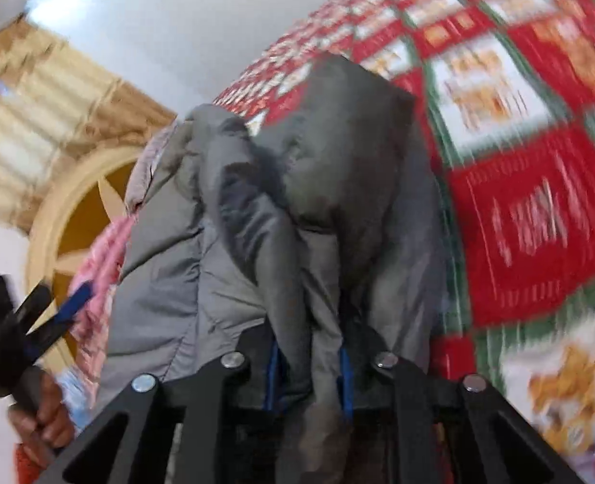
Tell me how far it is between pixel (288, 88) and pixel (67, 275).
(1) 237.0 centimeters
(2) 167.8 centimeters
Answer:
2
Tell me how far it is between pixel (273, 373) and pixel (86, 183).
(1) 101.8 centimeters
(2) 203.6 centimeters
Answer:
2
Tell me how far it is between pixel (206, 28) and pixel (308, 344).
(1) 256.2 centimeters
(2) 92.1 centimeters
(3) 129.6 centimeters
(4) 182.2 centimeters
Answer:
1
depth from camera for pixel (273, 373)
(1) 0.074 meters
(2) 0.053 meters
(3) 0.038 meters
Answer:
1
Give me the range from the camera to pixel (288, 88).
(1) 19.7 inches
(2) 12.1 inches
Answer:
1
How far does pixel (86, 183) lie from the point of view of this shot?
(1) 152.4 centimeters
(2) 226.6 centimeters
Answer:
1
